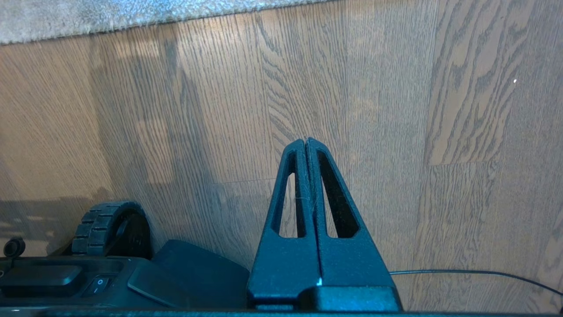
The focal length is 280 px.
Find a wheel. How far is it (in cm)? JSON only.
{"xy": [112, 230], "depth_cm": 45.5}
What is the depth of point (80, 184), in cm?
53.4
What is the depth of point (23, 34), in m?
0.412
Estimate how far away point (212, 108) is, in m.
0.459
